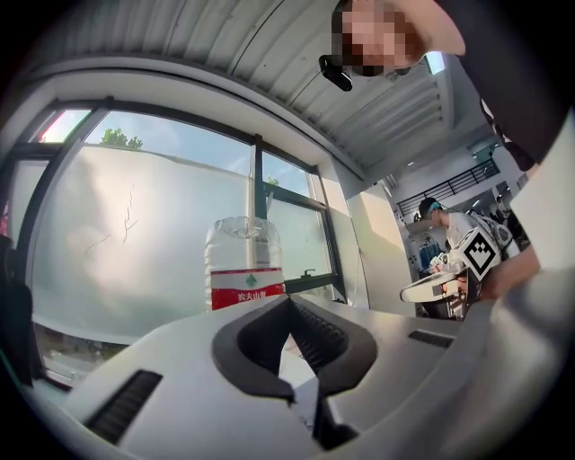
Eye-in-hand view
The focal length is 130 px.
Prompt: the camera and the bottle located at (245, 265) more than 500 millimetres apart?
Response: no

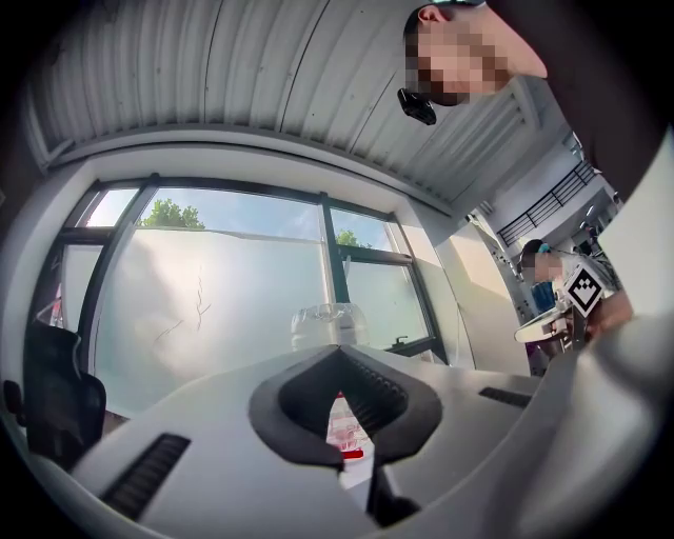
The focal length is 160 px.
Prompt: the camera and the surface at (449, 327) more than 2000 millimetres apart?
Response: no

